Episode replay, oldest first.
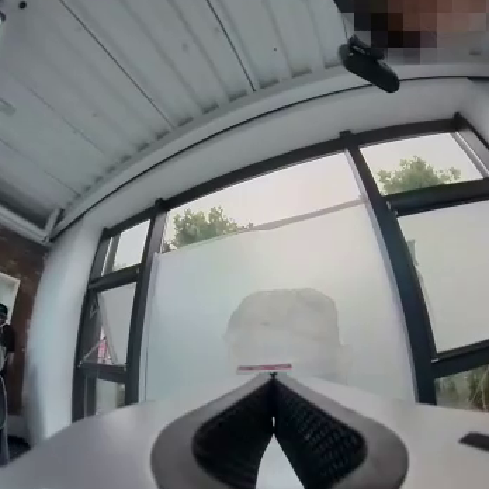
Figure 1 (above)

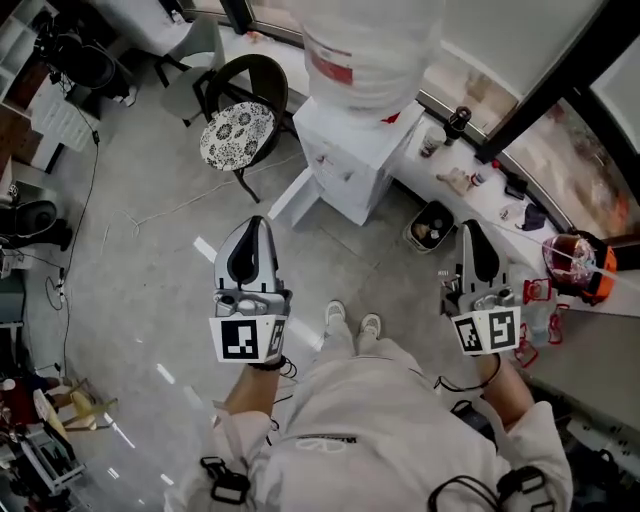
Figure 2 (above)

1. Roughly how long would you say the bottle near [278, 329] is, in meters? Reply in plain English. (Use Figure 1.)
Estimated 0.251m.
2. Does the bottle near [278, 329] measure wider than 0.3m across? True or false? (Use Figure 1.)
False
